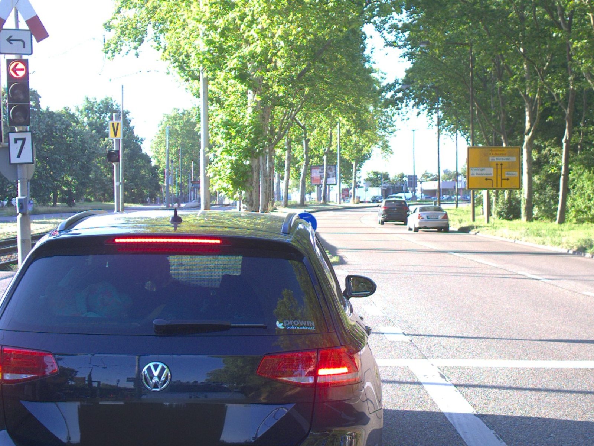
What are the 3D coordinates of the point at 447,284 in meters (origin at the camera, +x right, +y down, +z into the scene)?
(2.71, 1.10, 22.97)

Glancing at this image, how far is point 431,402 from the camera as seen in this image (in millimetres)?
9616

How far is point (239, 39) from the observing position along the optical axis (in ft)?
134

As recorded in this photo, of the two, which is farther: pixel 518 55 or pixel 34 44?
pixel 518 55

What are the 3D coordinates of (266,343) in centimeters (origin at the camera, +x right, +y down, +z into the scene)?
(-11, 44, 473)

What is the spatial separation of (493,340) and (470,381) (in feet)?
11.0

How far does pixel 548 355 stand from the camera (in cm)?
1263

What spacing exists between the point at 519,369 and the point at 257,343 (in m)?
7.23

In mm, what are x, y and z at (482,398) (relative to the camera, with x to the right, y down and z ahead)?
(1433, 1345, 9822)

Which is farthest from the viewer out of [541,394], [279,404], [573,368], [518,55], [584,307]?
[518,55]

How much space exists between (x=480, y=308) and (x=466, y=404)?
28.1ft

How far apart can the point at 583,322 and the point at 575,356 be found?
3759 mm

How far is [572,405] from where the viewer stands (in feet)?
31.7

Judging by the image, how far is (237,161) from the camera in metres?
40.8

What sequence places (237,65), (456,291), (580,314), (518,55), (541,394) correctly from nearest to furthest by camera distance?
1. (541,394)
2. (580,314)
3. (456,291)
4. (237,65)
5. (518,55)

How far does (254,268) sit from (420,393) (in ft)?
17.5

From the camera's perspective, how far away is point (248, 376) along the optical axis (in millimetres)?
4694

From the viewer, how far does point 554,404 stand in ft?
31.7

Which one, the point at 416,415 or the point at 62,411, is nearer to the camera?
the point at 62,411

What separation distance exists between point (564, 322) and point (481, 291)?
503 cm

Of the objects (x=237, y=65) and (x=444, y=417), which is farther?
(x=237, y=65)

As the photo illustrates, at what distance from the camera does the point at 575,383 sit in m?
10.8

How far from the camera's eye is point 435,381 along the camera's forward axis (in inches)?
423
